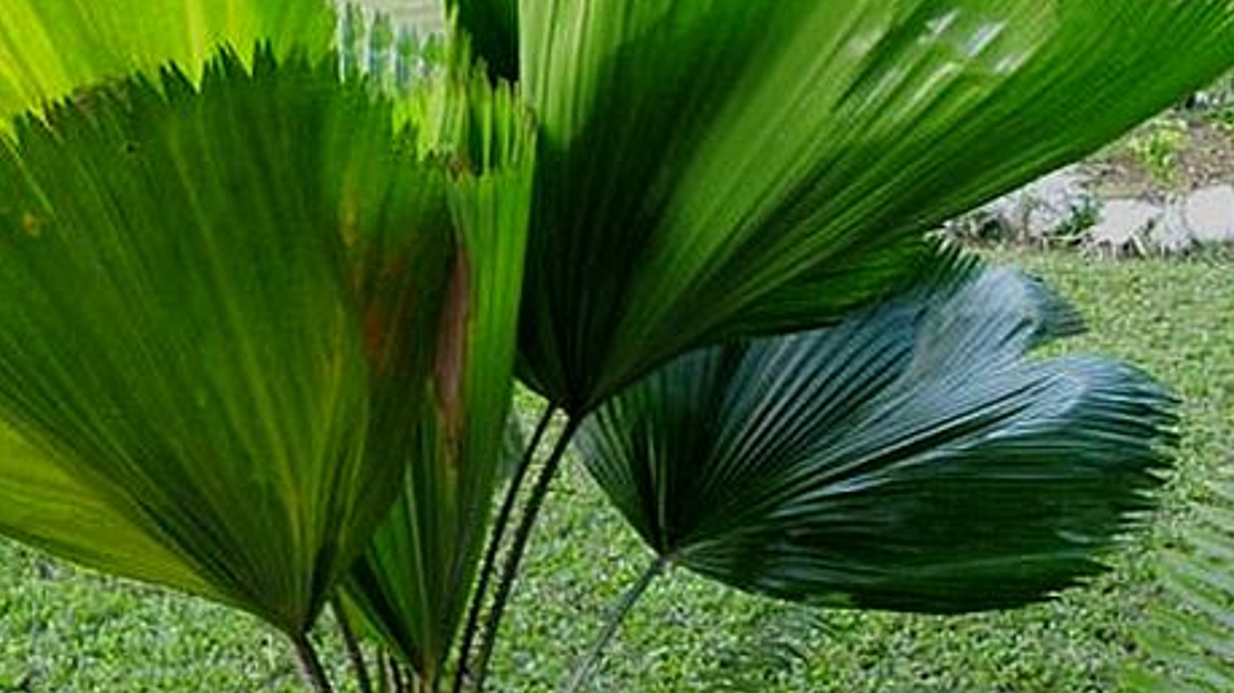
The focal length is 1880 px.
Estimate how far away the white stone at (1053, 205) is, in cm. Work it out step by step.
Endpoints: (1020, 201), (1095, 201)
Actual span ≈ 18.1 cm
Apparent span = 1095 - 1020 = 75 px
Distance = focal length · actual span / apparent span = 1880 · 18.1 / 75 = 453.7 cm
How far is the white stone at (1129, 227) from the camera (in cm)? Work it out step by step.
Endpoints: (1090, 226), (1154, 226)
Actual span ≈ 15.0 cm
Apparent span = 1154 - 1090 = 64 px
Distance = focal length · actual span / apparent span = 1880 · 15.0 / 64 = 440.6 cm
